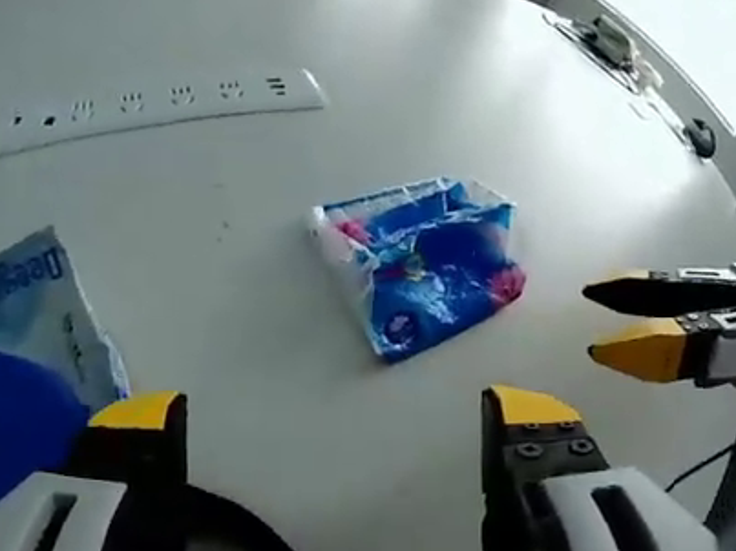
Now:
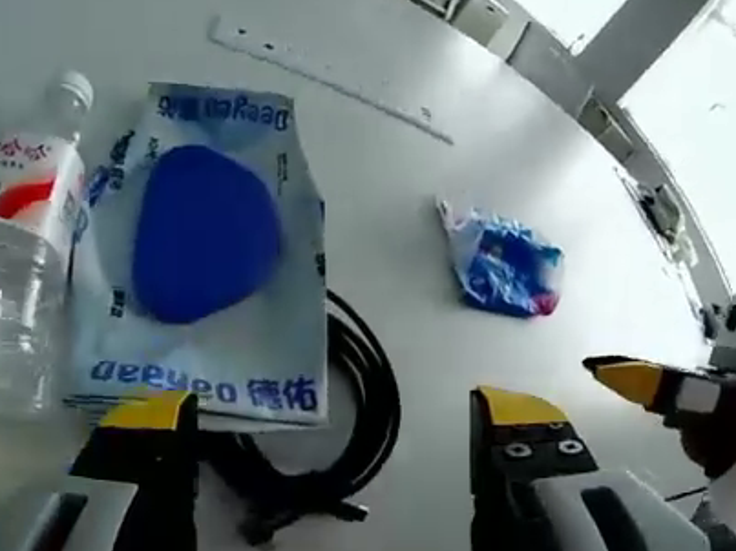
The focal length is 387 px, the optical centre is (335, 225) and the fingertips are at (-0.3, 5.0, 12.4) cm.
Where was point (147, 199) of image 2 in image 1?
out of view
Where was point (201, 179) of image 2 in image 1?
[4, 403]
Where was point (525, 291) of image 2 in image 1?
[473, 278]
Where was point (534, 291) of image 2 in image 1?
[487, 271]
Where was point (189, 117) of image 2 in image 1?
out of view
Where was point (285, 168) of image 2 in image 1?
[74, 338]
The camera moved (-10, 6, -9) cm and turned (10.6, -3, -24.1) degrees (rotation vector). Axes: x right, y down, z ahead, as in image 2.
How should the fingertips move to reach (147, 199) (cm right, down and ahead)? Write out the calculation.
Match in image 1: out of view, so can't triangulate
Depth by eye ≈ 18.4 cm
Right of the camera ≈ -9.8 cm
Down from the camera ≈ -1.4 cm
Offset = (right, down, depth) - fingertips = (-9.8, -1.4, 18.4) - (-0.3, 5.0, 12.4) = (-9.5, -6.4, 6.0) cm
Between the fingers? no
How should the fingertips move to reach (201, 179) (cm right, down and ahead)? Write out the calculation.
Match in image 1: (4, 403)
Lens distortion: too large to triangulate
Depth by eye ≈ 20.3 cm
Right of the camera ≈ -7.3 cm
Down from the camera ≈ -2.5 cm
Offset = (right, down, depth) - fingertips = (-7.3, -2.5, 20.3) - (-0.3, 5.0, 12.4) = (-7.0, -7.5, 7.9) cm
Between the fingers? no
